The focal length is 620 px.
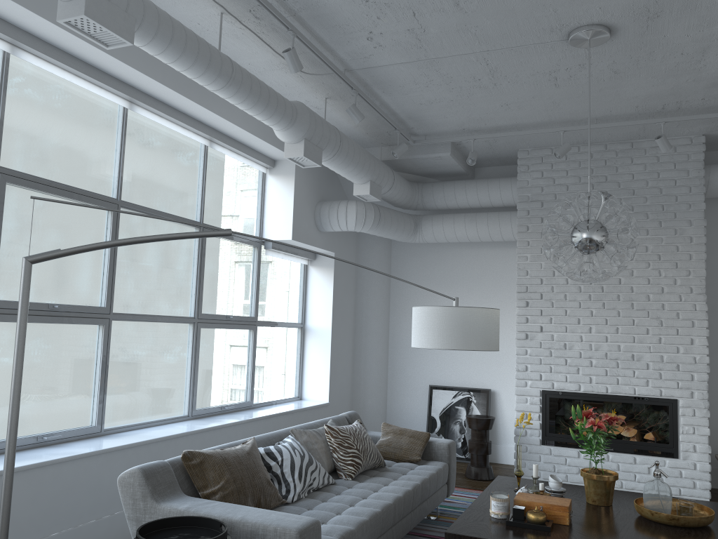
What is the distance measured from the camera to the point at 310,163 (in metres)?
4.78

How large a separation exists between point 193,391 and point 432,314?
2.73 metres

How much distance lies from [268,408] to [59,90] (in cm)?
1651

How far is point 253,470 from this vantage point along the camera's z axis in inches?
126

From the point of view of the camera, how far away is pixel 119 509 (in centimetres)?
379

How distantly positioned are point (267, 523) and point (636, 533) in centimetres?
181

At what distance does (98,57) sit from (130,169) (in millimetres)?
18946

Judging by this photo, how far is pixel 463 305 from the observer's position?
6927 millimetres

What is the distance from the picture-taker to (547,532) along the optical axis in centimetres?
300

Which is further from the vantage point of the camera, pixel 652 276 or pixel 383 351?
pixel 383 351

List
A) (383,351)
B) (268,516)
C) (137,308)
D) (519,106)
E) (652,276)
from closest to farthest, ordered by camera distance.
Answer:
(268,516) < (519,106) < (652,276) < (383,351) < (137,308)

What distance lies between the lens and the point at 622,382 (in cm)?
567

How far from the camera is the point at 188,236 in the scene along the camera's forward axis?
7.70 feet

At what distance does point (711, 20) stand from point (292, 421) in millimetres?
4459

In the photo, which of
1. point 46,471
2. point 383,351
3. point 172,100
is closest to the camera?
point 46,471

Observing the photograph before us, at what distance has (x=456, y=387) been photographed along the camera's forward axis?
6.80 metres

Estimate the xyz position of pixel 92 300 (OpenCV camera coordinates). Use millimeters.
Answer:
(-8659, 1013, 20181)

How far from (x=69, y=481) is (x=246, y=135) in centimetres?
296

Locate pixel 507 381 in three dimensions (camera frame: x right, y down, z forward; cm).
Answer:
(159, 120, 665)

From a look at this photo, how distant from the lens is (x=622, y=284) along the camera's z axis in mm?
5772

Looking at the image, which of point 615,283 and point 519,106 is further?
point 615,283

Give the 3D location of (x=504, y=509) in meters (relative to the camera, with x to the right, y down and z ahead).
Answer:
(0.75, 1.24, 3.20)

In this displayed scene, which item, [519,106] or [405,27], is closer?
[405,27]
